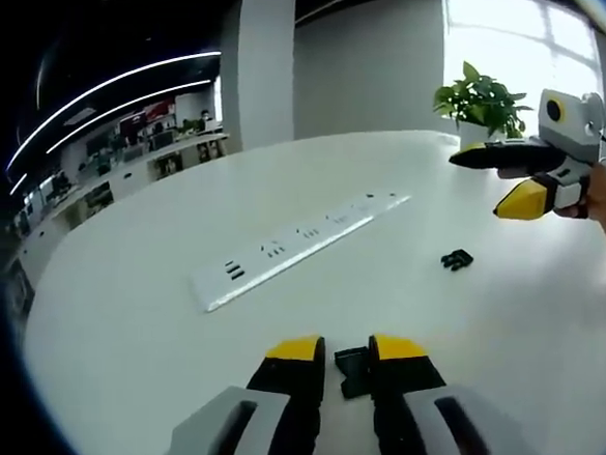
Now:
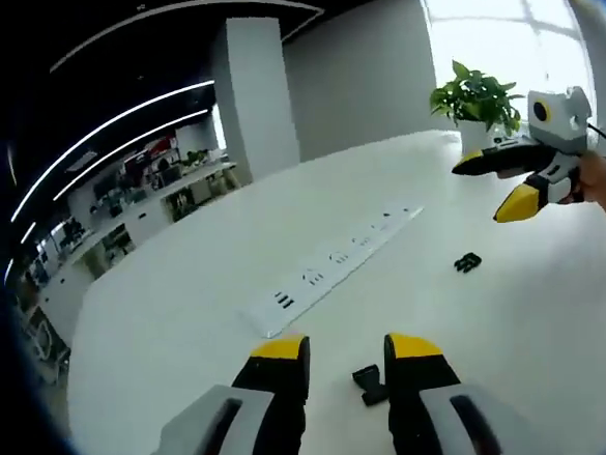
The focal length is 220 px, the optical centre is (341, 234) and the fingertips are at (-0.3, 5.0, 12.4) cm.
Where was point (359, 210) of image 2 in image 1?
[341, 190]
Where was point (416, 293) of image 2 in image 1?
[390, 284]
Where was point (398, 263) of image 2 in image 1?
[373, 247]
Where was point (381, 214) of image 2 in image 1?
[364, 194]
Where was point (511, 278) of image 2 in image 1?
[500, 284]
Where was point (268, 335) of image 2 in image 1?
[210, 308]
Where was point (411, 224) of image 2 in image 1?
[395, 210]
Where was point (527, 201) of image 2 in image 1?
[533, 199]
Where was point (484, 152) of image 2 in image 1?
[487, 145]
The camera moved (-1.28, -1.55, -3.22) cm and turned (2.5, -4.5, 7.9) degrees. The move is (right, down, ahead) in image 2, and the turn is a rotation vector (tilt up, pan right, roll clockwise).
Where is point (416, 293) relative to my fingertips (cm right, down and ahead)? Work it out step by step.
In image 1: (390, 284)
Lens distortion: small
Without the rotation = (390, 284) rotated by (-2.5, 4.5, -7.9) degrees = (416, 287)
Parallax in y = 287 - 293 = -6 px, too small to triangulate
Depth ≈ 19.1 cm
Right of the camera ≈ 7.0 cm
Down from the camera ≈ 5.5 cm
From the fingertips = (right, down, depth) - fingertips = (7.0, 5.5, 19.1) - (-0.3, 5.0, 12.4) = (7.3, 0.5, 6.7) cm
Between the fingers? no
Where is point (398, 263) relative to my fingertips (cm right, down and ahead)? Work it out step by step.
In image 1: (373, 247)
Lens distortion: too large to triangulate
Depth ≈ 23.4 cm
Right of the camera ≈ 6.2 cm
Down from the camera ≈ 3.2 cm
From the fingertips = (right, down, depth) - fingertips = (6.2, 3.2, 23.4) - (-0.3, 5.0, 12.4) = (6.5, -1.8, 11.0) cm
Between the fingers? no
